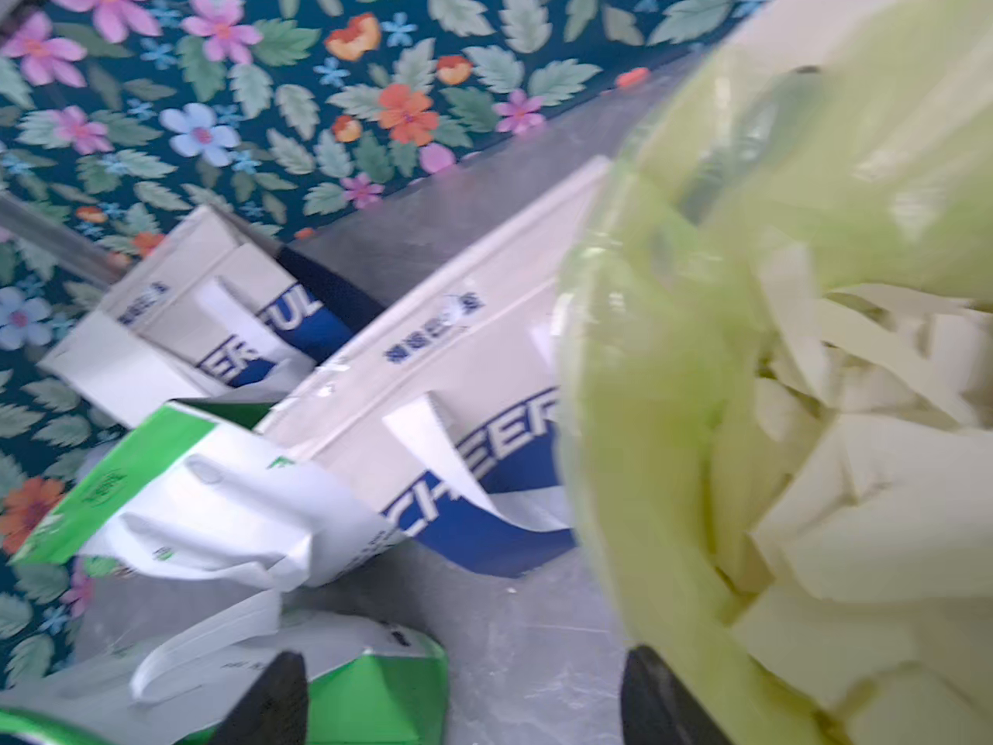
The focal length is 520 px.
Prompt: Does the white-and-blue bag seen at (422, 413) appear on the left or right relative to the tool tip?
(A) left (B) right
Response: (A) left

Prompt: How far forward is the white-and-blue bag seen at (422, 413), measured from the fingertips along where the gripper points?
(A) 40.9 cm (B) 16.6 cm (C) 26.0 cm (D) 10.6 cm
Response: (B) 16.6 cm

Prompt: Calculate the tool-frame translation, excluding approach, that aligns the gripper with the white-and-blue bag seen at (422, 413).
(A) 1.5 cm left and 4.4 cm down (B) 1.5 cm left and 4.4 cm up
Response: (A) 1.5 cm left and 4.4 cm down

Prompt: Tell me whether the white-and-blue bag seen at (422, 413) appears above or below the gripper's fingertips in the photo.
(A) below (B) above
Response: (B) above

